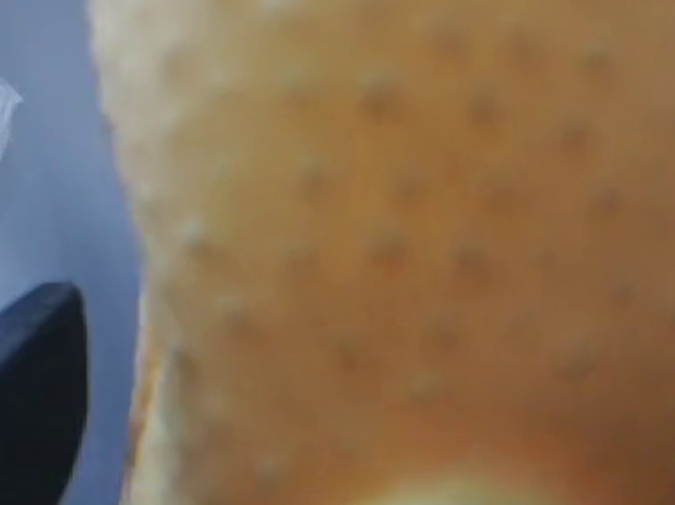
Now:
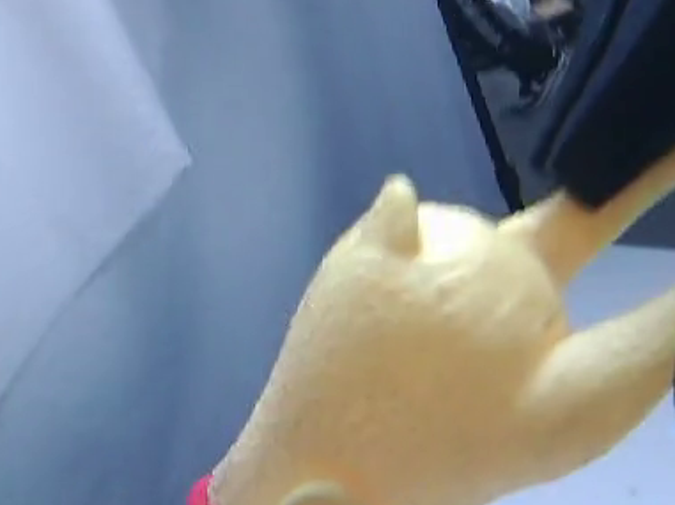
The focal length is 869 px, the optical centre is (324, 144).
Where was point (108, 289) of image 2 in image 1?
out of view
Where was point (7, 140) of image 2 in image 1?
out of view
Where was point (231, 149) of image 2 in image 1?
[72, 72]
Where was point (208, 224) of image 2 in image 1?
[79, 160]
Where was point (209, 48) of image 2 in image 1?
out of view
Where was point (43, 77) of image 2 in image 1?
out of view
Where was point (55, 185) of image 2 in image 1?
out of view
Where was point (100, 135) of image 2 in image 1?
out of view
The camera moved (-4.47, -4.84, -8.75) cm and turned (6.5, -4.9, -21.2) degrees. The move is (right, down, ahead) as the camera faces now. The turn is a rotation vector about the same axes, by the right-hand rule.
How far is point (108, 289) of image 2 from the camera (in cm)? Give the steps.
Match in image 1: out of view, so can't triangulate
Depth ≈ 84.2 cm
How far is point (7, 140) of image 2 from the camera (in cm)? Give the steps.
Match in image 1: out of view, so can't triangulate
Depth ≈ 76.3 cm
